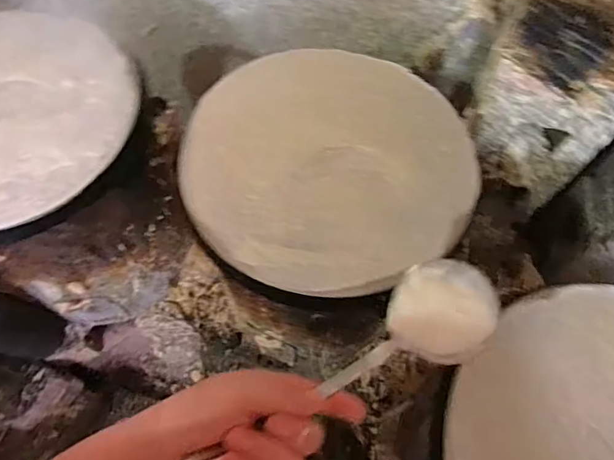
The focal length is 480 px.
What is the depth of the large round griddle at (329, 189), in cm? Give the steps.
Edge pixels: (178, 173), (480, 173)
Actual span ≈ 38.9 cm
Apparent span = 480 − 178 = 302 px
Distance = focal length × actual span ÷ apparent span = 480 × 38.9 ÷ 302 = 61.8 cm
